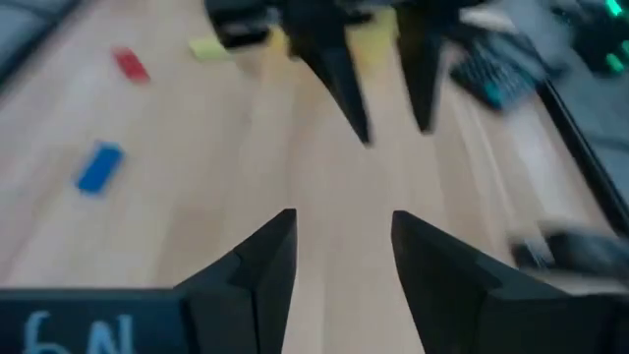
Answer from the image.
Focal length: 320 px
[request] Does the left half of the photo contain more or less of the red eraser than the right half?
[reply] more
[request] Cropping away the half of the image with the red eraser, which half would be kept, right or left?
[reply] right
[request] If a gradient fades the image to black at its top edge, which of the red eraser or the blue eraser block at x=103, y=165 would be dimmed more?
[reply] the red eraser
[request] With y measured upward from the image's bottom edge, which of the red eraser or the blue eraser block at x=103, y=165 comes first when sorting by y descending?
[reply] the red eraser
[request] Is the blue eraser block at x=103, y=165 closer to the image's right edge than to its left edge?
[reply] no
